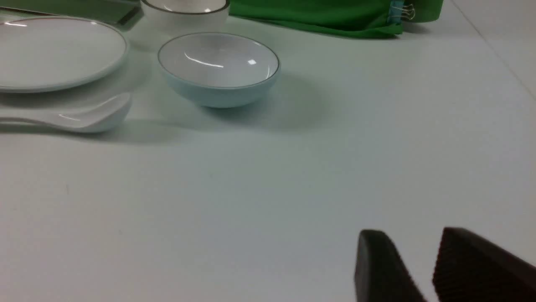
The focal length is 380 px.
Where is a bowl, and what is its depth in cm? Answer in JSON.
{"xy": [181, 17], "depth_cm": 45.4}
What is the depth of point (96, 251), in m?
0.253
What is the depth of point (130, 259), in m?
0.251
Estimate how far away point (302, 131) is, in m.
0.384
